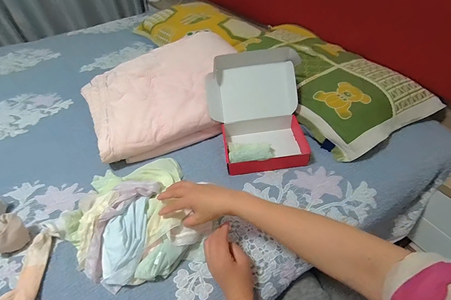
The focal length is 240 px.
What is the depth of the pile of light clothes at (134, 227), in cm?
51.4
